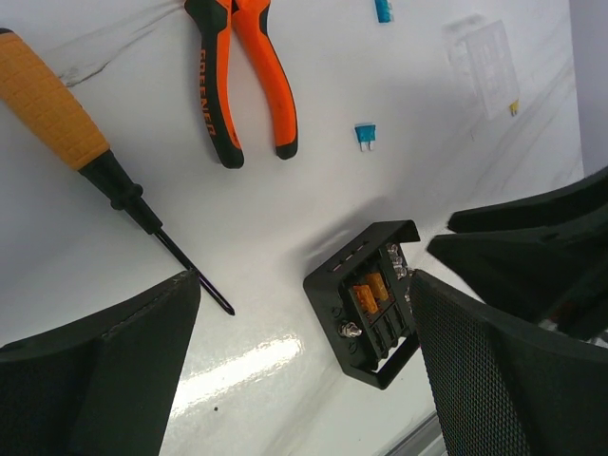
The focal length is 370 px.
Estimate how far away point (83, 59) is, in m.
0.169
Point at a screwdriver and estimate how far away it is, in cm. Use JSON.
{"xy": [32, 90], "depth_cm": 14.1}
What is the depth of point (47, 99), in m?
0.144
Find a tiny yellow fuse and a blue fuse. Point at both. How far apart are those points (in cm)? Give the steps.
Tiny yellow fuse: pixel (364, 294), depth ≈ 23.4 cm
Blue fuse: pixel (366, 130), depth ≈ 28.0 cm
Offset in the image plane ≈ 11.5 cm
Depth offset = 28.0 - 23.4 = 4.6 cm
Distance = sqrt(offset in the image plane^2 + depth offset^2) = sqrt(11.5^2 + 4.6^2) = 12.4 cm
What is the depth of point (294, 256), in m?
0.240
